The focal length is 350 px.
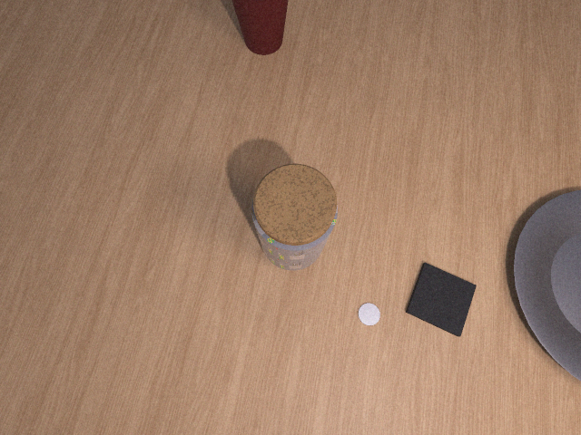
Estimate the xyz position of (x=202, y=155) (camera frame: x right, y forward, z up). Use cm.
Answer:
(-11.9, 46.8, 8.4)

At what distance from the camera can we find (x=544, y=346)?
1.266 ft

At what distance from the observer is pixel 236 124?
19.00 inches

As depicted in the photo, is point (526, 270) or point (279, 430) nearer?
point (279, 430)

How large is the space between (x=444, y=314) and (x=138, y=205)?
40.0 centimetres

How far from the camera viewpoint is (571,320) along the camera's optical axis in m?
0.407

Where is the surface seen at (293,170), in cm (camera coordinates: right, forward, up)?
(0.3, 30.1, 4.1)

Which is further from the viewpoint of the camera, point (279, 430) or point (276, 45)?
point (276, 45)

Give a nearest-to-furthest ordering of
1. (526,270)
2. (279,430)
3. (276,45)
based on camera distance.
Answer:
(279,430) → (526,270) → (276,45)

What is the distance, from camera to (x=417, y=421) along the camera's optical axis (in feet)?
1.240

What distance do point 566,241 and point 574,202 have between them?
2.00 inches

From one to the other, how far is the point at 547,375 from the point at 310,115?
0.429 m

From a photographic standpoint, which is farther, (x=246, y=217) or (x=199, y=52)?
(x=199, y=52)

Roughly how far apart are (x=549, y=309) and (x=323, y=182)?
0.325 metres

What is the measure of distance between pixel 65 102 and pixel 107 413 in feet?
1.349

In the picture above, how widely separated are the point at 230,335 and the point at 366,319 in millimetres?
160

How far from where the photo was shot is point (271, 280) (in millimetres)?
421

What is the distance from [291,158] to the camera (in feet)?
1.537

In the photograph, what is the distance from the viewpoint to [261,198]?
0.294 metres

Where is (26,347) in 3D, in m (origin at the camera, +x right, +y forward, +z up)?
(-0.302, 0.396, -0.149)

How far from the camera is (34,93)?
1.621ft

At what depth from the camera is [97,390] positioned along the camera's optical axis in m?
0.384

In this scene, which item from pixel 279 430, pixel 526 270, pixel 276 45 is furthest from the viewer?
pixel 276 45
